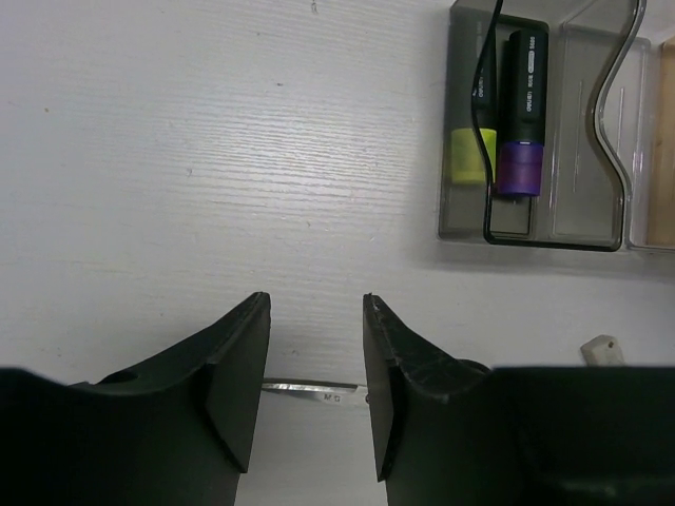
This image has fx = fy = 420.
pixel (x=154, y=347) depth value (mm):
237
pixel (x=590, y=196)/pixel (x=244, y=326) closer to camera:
pixel (x=244, y=326)
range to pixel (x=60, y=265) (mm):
228
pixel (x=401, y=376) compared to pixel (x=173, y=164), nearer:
pixel (x=401, y=376)
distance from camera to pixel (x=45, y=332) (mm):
227
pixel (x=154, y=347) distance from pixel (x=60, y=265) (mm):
69
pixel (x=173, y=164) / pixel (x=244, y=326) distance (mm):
162
